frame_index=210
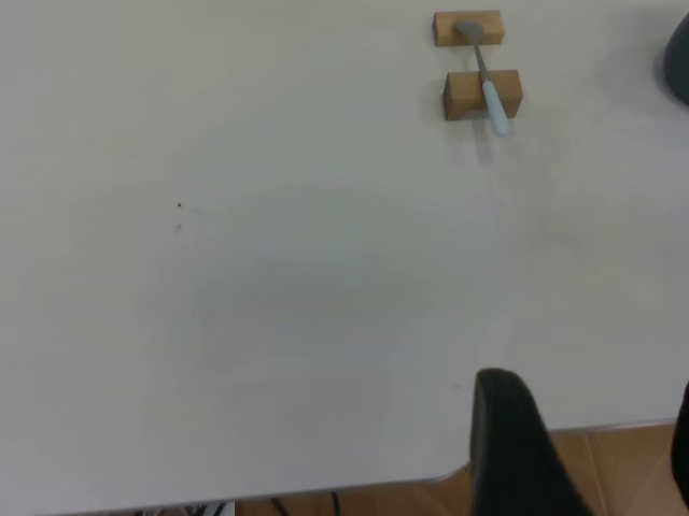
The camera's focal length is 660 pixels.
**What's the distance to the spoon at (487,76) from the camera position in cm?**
57.0

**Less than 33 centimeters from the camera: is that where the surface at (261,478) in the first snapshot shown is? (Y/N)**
N.

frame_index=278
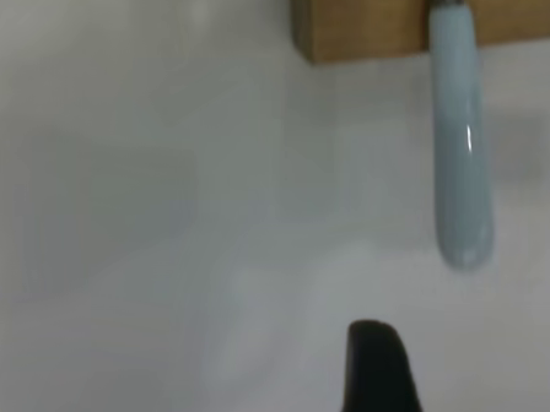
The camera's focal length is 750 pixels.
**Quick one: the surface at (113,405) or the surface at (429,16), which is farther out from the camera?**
surface at (113,405)

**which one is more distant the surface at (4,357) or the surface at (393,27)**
surface at (4,357)

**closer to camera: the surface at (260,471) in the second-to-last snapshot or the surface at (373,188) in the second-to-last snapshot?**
surface at (260,471) in the second-to-last snapshot

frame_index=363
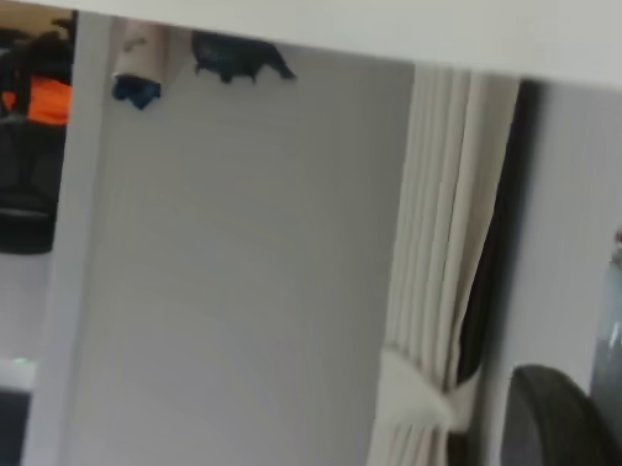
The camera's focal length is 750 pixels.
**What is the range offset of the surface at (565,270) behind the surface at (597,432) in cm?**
90.9

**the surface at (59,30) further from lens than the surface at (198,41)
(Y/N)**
Y.

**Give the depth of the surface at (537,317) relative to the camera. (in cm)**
109.3

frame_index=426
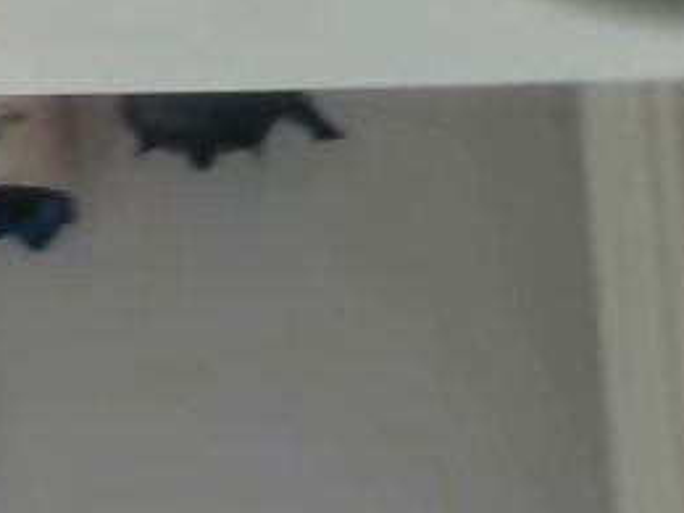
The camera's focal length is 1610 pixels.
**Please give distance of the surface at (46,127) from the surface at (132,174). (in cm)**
9.6

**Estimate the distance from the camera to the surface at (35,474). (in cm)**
165.1

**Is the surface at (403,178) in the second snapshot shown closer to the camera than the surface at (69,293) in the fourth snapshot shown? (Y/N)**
Y.

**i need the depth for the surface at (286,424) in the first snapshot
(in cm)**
47.2

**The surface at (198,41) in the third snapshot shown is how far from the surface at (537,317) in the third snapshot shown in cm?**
87.2

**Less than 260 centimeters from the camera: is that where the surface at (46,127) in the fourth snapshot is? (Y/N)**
Y.

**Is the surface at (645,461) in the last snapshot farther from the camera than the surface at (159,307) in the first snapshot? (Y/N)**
Y.

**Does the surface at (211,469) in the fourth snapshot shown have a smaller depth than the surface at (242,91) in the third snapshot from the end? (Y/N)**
N.

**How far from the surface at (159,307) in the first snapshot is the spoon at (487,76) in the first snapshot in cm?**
33.5

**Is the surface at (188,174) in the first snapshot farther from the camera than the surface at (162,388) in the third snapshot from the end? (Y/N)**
Y.

